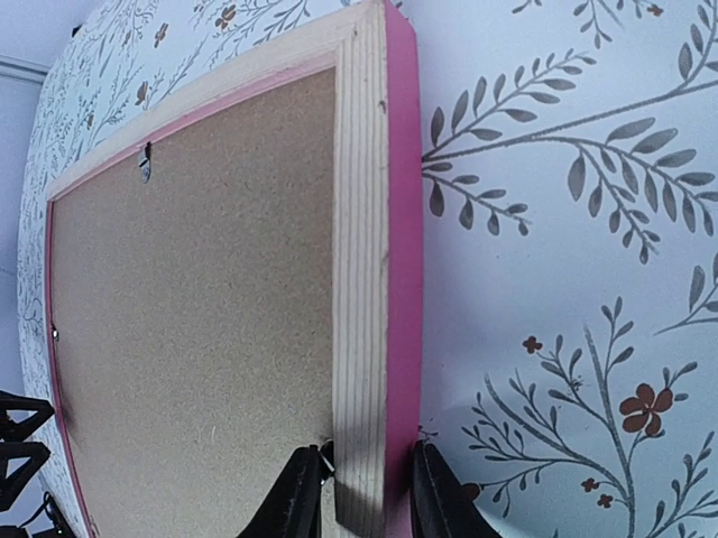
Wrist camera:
How far is the spot at column 496, row 116 located from the spot at column 297, row 319, in inches? Tell me briefly. It comes to 3.1 in.
Which of the spot at column 445, row 254 and the spot at column 81, row 451 is the camera farther from? Tell me briefly. The spot at column 81, row 451 is more distant.
What is the depth value of the spot at column 269, row 249, in inches? Tell me briefly. Somewhere near 4.6 in.
From the camera, how far is the spot at column 297, row 319, in inches? Tell me briefly. 4.3 in or so.
Which is at less depth: the spot at column 65, row 139 or the spot at column 417, row 408? Tell me briefly. The spot at column 417, row 408 is in front.
